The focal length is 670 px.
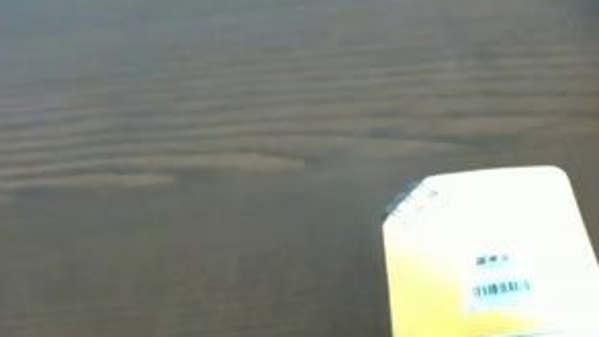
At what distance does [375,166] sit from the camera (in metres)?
0.312

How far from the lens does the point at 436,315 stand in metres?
0.231

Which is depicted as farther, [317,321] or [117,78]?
[117,78]

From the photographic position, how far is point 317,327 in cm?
25.6

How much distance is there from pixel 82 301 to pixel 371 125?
0.493 ft

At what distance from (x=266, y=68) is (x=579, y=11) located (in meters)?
0.183

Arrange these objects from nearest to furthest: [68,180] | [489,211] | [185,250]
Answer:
[489,211], [185,250], [68,180]

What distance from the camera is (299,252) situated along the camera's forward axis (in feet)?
0.936

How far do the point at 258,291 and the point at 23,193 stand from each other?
138 millimetres

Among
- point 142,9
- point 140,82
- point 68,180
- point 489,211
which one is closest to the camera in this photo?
point 489,211

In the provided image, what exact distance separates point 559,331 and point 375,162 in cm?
12.5

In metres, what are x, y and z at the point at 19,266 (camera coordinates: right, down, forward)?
(-0.118, 0.043, 0.313)

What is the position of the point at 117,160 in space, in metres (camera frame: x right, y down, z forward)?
(-0.086, -0.003, 0.352)

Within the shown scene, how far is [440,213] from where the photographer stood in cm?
25.7

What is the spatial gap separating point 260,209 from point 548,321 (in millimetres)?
140

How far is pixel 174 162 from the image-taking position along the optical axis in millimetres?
342

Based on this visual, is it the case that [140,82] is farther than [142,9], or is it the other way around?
[142,9]

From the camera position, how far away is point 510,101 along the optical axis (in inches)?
12.85

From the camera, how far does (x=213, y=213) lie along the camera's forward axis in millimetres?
312

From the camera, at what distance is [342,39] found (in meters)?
0.391

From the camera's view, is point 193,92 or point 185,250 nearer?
point 185,250

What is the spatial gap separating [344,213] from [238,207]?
0.162ft

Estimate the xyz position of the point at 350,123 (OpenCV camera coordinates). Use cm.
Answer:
(2.7, -2.2, 33.7)
